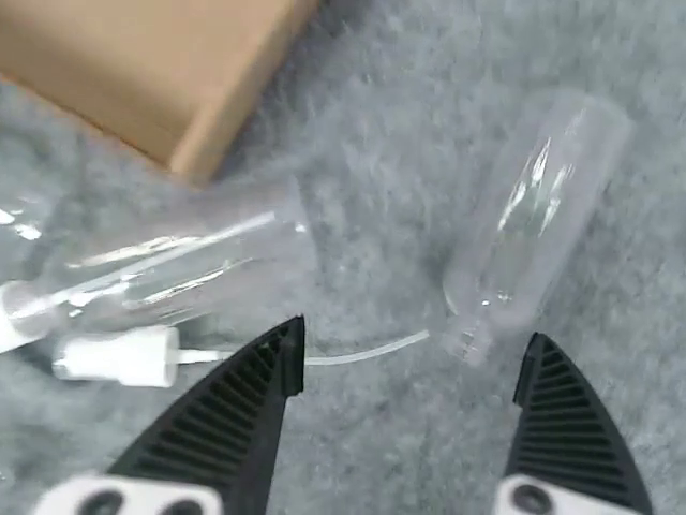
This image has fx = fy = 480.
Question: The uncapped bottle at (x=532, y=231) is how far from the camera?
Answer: 22.3 cm

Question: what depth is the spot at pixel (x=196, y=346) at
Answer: 20.5 cm

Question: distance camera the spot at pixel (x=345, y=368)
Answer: 21.5 cm

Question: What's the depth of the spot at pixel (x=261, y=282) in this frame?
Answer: 20.7 cm

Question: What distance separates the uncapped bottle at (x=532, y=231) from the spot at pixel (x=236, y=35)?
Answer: 15.4 cm

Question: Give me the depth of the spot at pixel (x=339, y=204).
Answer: 20.9 cm

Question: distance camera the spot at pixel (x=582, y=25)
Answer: 22.1 cm

